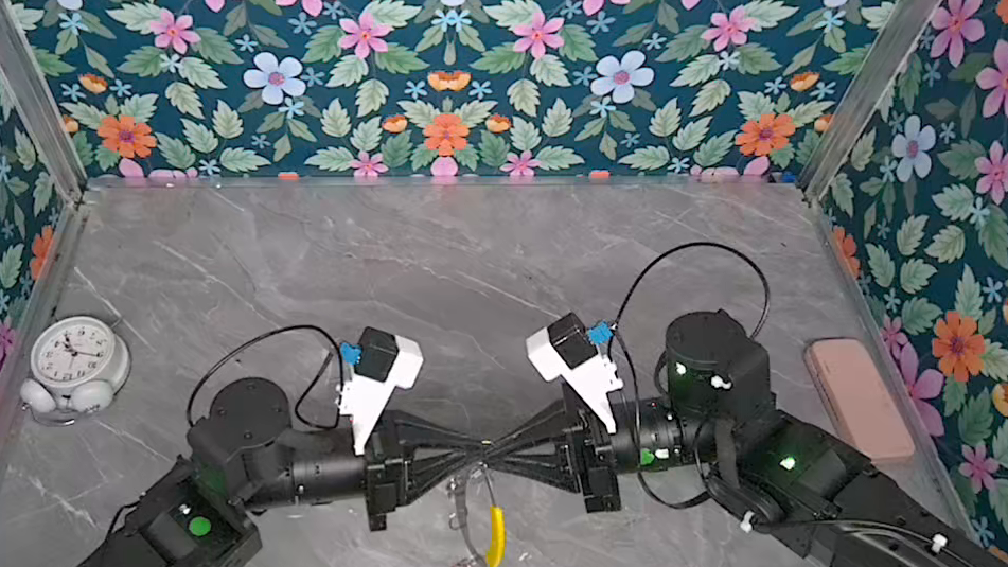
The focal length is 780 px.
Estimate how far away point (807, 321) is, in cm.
107.6
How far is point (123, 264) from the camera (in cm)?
114.5
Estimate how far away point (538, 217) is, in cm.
120.1
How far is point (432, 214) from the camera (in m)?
1.199
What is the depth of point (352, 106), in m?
1.162
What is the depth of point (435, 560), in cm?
86.6
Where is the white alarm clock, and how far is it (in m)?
(76, 362), 0.977 m
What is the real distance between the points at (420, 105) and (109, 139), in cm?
48.9
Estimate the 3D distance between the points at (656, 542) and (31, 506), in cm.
72.8
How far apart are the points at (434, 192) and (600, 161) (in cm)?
27.3
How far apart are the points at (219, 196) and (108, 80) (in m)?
0.234
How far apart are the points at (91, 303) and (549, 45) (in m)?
0.739
